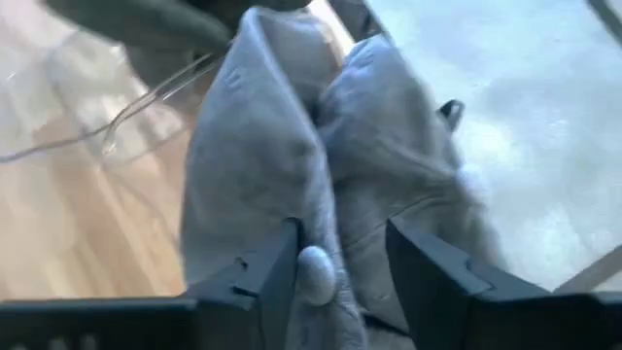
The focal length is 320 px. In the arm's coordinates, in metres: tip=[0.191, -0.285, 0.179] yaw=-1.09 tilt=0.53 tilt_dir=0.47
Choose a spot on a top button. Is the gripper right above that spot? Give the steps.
Top button: at (313, 274)
Spot straight below the gripper: (339, 229)
Offset right in the picture ≈ -0.011 m
Offset up in the picture ≈ -0.014 m
Picture right, in the arm's axes = (cos(yaw), sin(yaw)) = (cos(-1.09), sin(-1.09)) = (0.462, -0.887)
Picture up, in the arm's axes = (-sin(yaw), cos(yaw)) = (0.887, 0.462)
Move = offset right × picture right + offset up × picture up = -0.011 × (0.462, -0.887) + (-0.014) × (0.887, 0.462) = (-0.018, 0.003) m
Target = tip + move = (0.191, -0.285) + (-0.018, 0.003) = (0.173, -0.282) m
Length of the move = √((-0.018)² + 0.003²) = 0.018 m
Lined up (within 0.02 m)? 0.018 < 0.02, so yes
